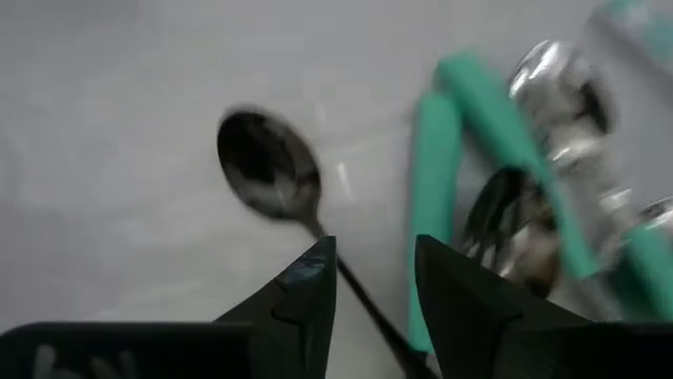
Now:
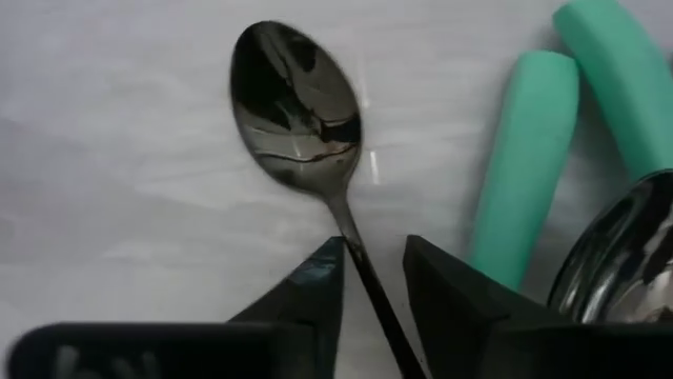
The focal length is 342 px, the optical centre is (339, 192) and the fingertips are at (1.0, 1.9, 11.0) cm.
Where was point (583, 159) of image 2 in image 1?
[472, 158]
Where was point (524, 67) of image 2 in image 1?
[423, 107]
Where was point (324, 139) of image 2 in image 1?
[298, 185]
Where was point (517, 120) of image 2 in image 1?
[423, 142]
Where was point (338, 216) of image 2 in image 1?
[317, 228]
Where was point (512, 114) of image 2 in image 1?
[421, 140]
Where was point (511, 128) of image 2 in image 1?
[420, 148]
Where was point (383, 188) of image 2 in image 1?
[345, 208]
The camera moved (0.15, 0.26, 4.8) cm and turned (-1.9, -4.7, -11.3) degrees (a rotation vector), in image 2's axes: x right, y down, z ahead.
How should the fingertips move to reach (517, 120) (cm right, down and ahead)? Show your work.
Same point in image 1: (423, 142)
Lens distortion: small
Corrected for the turn = (423, 142) rotated by (1.9, 4.7, 11.3) degrees = (463, 150)
Parallax in x = 463 - 517 = -54 px
Pixels from centre = 463 - 339 = 124 px
Depth = (focal length * move right - pixels from centre * move ahead) / parallax = (342 * 0.15 - 124 * 4.8) / (-54) = (51.3 - 595.2) / (-54) = -543.9 / (-54) = 10.1 cm
Right of the camera = (x - centre x) * depth / focal length = (517 - 339) * 10.1 / 342 = 5.3 cm
Down from the camera = (y - centre y) * depth / focal length = (120 - 192) * 10.1 / 342 = -2.1 cm
From the fingertips = (right, down, depth) - fingertips = (5.3, -2.1, 10.1) - (1.0, 1.9, 11.0) = (4.3, -4.0, -0.9) cm
Between the fingers? no
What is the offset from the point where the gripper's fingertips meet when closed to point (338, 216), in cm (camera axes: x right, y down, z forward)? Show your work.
Same point in image 1: (317, 228)
Lens distortion: small
Corrected for the turn = (317, 228) rotated by (1.9, 4.7, 11.3) degrees = (339, 214)
Parallax in y = 214 - 216 = -2 px, too small to triangulate
Depth by eye: about 10.5 cm
Right of the camera = (x - centre x) * depth / focal length = (338 - 339) * 10.5 / 342 = 0.0 cm
Down from the camera = (y - centre y) * depth / focal length = (216 - 192) * 10.5 / 342 = 0.7 cm
From the fingertips = (right, down, depth) - fingertips = (0.0, 0.7, 10.5) - (1.0, 1.9, 11.0) = (-1.0, -1.2, -0.5) cm
Between the fingers? maybe
